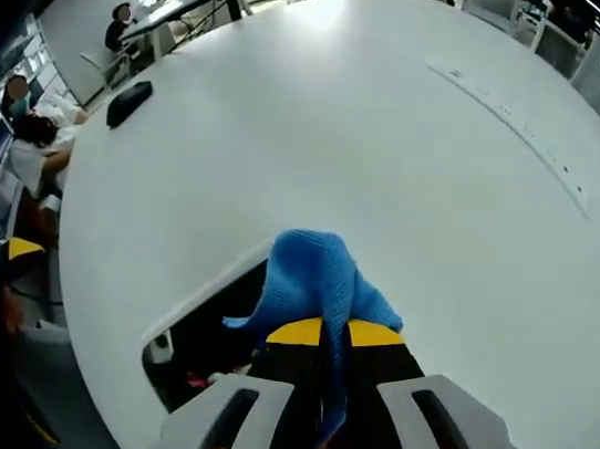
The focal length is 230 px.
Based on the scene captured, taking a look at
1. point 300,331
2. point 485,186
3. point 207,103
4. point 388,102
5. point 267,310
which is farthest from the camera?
point 207,103

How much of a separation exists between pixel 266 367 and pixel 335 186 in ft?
0.437

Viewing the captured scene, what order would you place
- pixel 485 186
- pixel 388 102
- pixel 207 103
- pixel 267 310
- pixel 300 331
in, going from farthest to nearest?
pixel 207 103
pixel 388 102
pixel 485 186
pixel 267 310
pixel 300 331

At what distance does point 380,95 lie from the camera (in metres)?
0.207

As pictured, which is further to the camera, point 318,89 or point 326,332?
point 318,89

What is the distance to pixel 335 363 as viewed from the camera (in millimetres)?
92

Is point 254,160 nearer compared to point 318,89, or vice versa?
point 254,160

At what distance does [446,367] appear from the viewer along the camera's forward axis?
0.356 ft

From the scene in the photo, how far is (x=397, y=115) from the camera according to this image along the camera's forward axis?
0.633 feet

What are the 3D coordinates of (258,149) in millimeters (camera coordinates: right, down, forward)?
(-37, -65, 195)

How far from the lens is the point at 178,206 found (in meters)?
0.184

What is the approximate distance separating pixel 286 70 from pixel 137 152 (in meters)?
0.211

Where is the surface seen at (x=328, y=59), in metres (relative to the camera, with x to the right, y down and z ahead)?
(0.032, -0.216, 0.248)

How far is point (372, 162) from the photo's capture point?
0.573 feet

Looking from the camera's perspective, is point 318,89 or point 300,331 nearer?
point 300,331

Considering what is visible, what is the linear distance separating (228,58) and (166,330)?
1.214ft

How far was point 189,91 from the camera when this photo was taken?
262 millimetres

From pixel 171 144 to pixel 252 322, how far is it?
0.208m

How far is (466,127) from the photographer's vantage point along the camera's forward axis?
17.9cm

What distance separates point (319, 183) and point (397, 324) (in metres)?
0.113

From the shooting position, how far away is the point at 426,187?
0.525 feet

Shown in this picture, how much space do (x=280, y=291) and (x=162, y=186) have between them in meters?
0.164

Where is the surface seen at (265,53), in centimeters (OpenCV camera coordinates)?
(-5.9, -25.1, 27.6)
